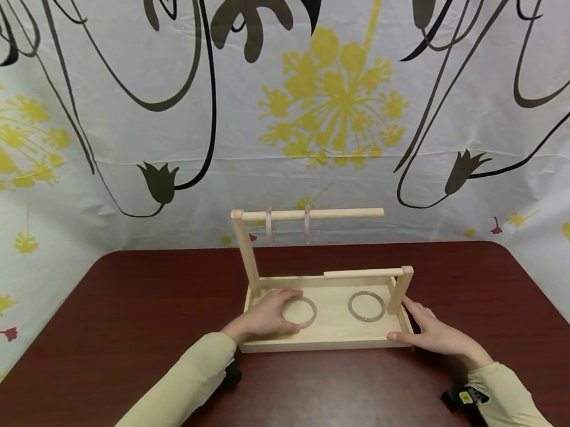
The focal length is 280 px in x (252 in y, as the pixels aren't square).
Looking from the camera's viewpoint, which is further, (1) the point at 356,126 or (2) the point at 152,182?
(2) the point at 152,182

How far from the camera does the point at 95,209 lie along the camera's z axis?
640 mm

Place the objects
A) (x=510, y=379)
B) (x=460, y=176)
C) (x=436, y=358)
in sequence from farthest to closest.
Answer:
1. (x=460, y=176)
2. (x=436, y=358)
3. (x=510, y=379)

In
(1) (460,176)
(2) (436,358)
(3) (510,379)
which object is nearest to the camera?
(3) (510,379)

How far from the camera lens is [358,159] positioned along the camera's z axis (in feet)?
1.70

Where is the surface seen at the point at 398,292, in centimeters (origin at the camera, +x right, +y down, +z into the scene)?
(20.6, 15.9, 49.5)

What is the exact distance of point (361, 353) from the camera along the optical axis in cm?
48.3

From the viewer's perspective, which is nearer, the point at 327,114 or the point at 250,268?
the point at 327,114

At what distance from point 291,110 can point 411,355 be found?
50.8 centimetres

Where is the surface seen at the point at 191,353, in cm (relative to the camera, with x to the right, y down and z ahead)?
(-12.8, 21.6, 40.9)

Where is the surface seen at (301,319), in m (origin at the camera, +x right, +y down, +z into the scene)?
(0.033, 0.226, 0.545)

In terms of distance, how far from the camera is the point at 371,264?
69.0 cm

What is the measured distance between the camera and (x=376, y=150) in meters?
0.50

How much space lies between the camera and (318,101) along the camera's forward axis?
0.45 m

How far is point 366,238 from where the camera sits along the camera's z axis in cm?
69.5

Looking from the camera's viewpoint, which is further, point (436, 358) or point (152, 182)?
point (152, 182)

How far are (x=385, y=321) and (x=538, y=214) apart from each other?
0.41 metres

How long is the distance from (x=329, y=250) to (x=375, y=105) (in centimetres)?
40.6

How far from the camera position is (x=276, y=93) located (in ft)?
1.47

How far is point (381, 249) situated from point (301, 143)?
390 mm

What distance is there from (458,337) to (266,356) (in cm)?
31.4

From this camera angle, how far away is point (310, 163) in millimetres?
532

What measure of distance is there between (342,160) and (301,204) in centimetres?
13.9
